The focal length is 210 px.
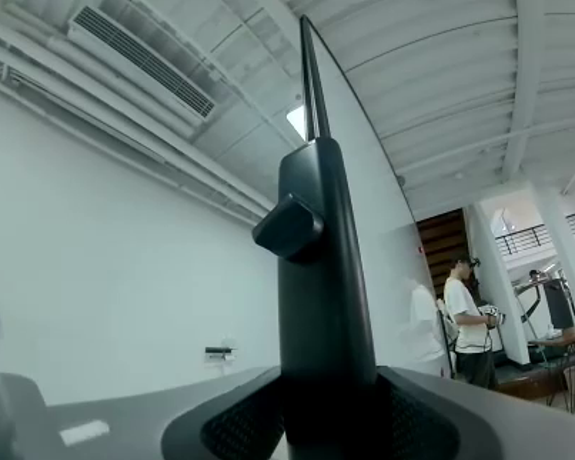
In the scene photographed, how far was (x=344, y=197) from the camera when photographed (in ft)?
0.341

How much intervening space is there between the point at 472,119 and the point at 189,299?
297.1 cm

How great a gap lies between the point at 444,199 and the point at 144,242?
3.134m

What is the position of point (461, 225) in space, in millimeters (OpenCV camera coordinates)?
(2660, -170, 2677)

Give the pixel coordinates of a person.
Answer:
[467, 320]

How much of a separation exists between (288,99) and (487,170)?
8.092ft

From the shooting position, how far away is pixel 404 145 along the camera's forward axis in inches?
74.02

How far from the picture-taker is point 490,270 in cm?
206.5

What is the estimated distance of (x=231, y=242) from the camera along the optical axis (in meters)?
2.229

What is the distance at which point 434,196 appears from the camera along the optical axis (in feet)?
7.632

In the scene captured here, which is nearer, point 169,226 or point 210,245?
point 169,226

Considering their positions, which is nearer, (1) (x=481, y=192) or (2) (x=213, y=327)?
(2) (x=213, y=327)

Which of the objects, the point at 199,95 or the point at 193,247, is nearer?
the point at 199,95

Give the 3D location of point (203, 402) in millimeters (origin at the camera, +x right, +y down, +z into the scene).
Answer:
(-34, 61, 64)

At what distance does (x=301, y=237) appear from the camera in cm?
9.9

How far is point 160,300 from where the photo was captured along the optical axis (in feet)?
4.815

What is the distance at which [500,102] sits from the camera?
126.5 cm

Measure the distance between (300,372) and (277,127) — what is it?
1.968m
